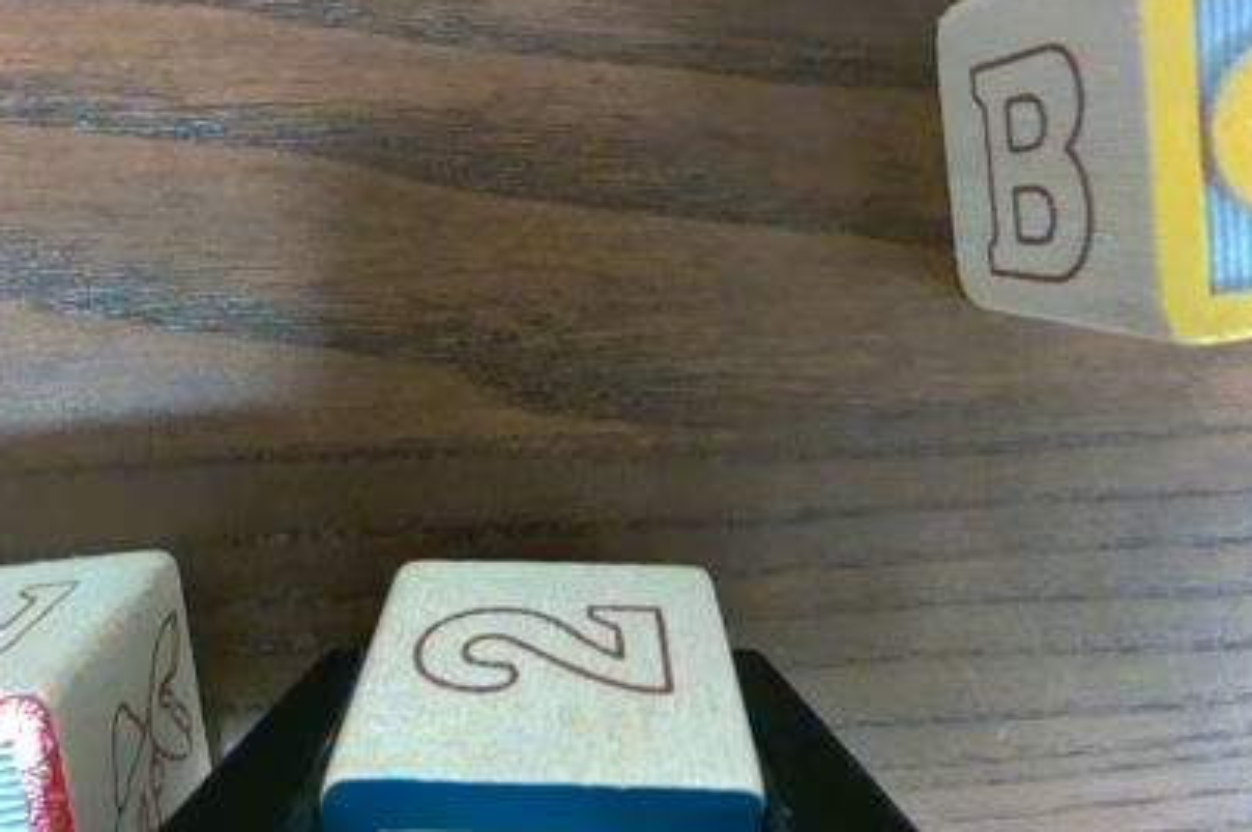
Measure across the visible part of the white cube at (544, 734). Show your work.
True size ≈ 2.9 cm
Edge pixels: (340, 734), (750, 734)
Size in pixels = 750 - 340 = 410 px
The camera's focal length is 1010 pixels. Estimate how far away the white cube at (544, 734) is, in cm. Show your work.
Distance = focal length * true size / size in pixels = 1010 * 2.9 / 410 = 7.1 cm
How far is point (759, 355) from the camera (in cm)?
10.0
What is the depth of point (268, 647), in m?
0.100
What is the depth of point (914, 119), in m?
0.098
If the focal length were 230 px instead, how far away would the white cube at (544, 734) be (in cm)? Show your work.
Distance = focal length * true size / size in pixels = 230 * 2.9 / 410 = 1.6 cm
